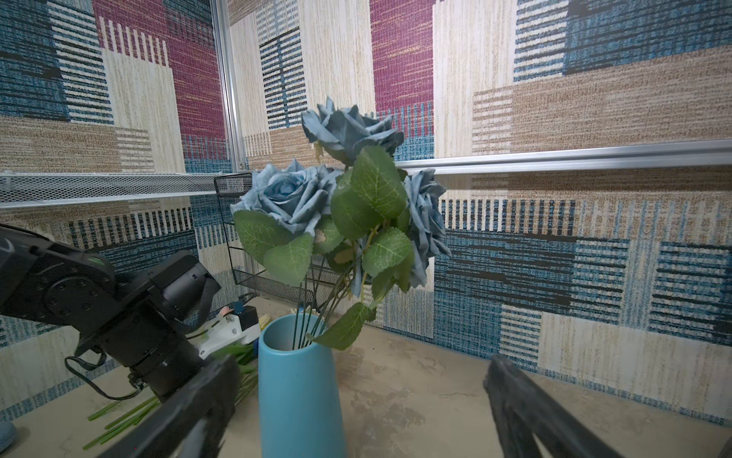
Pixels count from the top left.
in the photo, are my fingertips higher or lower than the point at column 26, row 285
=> Lower.
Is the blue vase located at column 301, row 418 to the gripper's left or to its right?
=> Left.
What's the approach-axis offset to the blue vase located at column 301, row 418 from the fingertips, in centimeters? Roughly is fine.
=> 8 cm.
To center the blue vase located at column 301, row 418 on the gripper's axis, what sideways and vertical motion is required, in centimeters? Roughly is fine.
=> 6 cm to the left; 18 cm down.
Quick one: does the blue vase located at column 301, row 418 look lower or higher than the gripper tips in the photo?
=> Lower.
